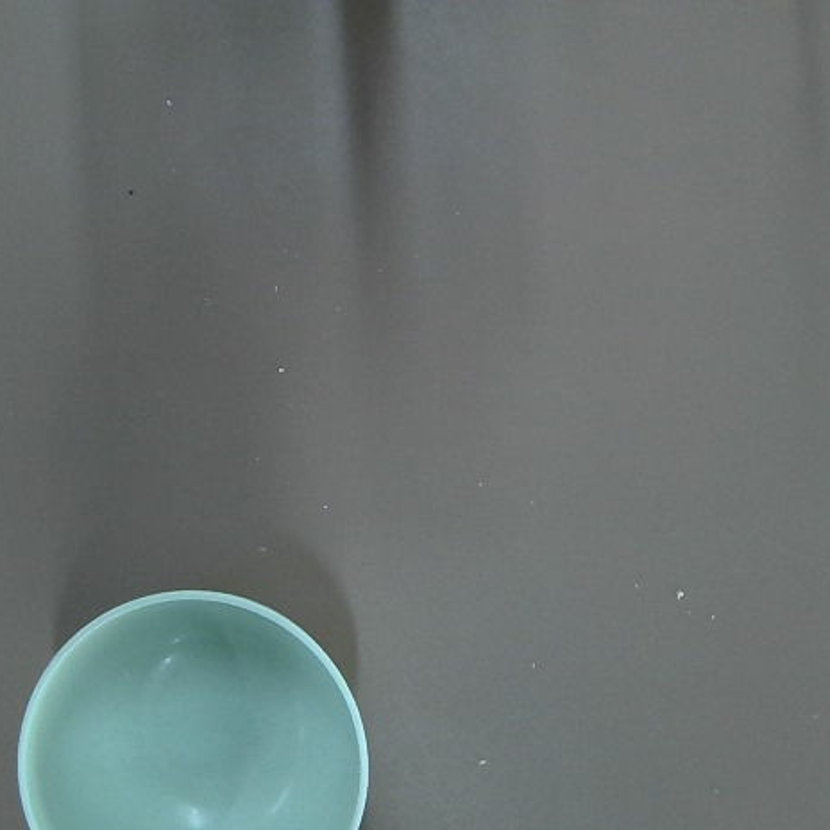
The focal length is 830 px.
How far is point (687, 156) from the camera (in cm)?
36.5
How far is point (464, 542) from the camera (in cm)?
36.9
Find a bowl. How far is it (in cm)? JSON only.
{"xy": [192, 725], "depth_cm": 37.0}
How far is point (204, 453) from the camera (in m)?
0.37
